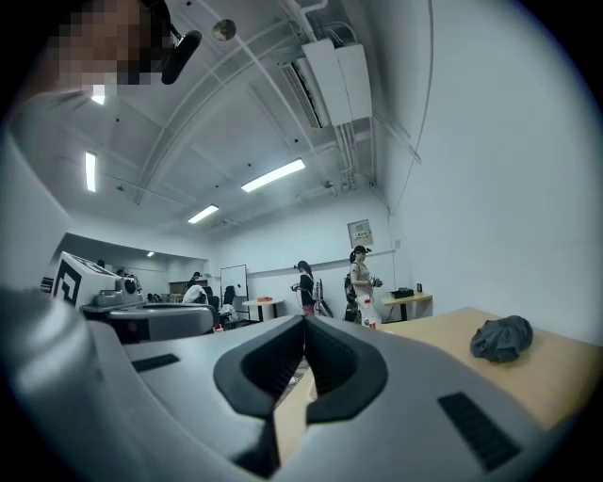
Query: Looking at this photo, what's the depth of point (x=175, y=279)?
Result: 532 centimeters
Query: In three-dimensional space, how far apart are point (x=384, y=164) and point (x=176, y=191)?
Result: 475 centimeters
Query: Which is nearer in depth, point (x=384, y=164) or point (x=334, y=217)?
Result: point (x=384, y=164)
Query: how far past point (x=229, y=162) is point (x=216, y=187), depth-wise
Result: 61 centimeters
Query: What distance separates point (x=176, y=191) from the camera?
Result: 284 centimeters
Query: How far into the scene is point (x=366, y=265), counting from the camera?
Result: 279 centimeters
